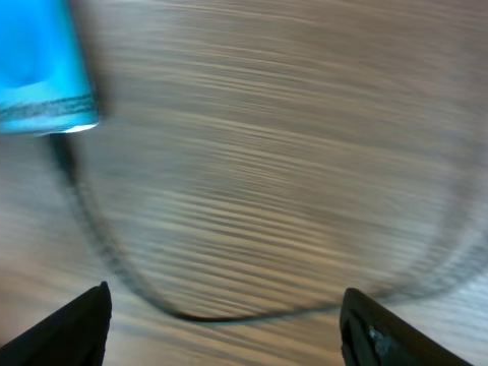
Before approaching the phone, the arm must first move 10.7cm to the left and 6.8cm up.
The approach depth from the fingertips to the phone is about 10.6cm.
